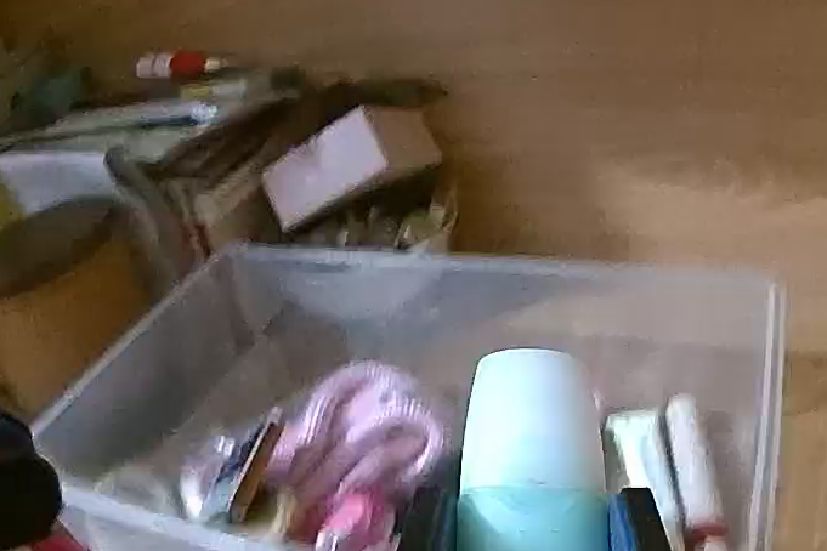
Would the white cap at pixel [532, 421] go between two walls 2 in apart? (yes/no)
yes

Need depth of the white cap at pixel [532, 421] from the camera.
13.0 cm

